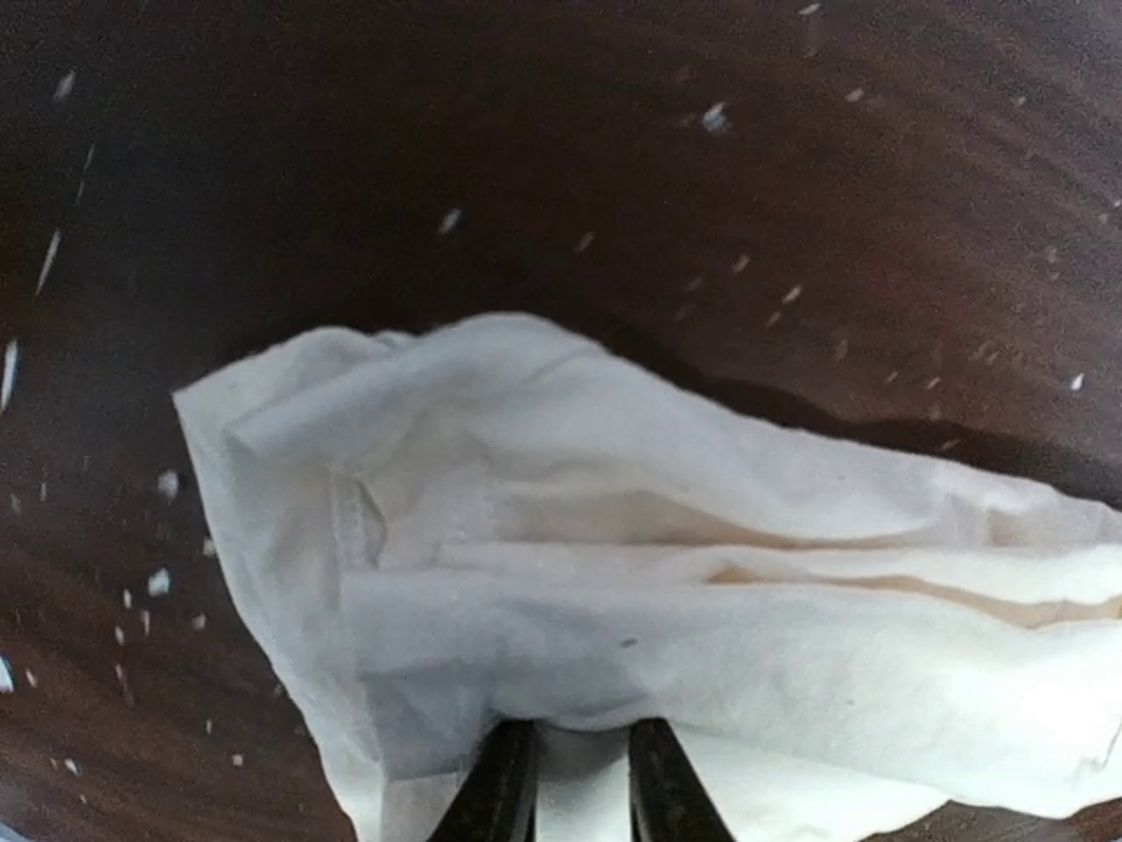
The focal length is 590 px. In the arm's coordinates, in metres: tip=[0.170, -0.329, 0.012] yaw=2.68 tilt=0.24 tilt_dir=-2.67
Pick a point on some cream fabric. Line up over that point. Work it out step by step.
Cream fabric: pixel (477, 525)
Going straight down, the gripper lands at: (583, 739)
Gap right in the picture ~ -0.015 m
Gap up in the picture ~ 0.043 m
Picture right, in the arm's axes = (cos(yaw), sin(yaw)) = (cos(2.68), sin(2.68)) = (-0.895, 0.445)
Picture up, in the arm's axes = (-sin(yaw), cos(yaw)) = (-0.445, -0.895)
Move = gap right * picture right + gap up * picture up = -0.015 * (-0.895, 0.445) + 0.043 * (-0.445, -0.895) = (-0.006, -0.045) m
Target = tip + move = (0.170, -0.329) + (-0.006, -0.045) = (0.164, -0.374) m
Distance to move = sqrt((-0.006)**2 + (-0.045)**2) = 0.045 m
Already lined up (within 0.02 m)? 0.045 >= 0.02, so no
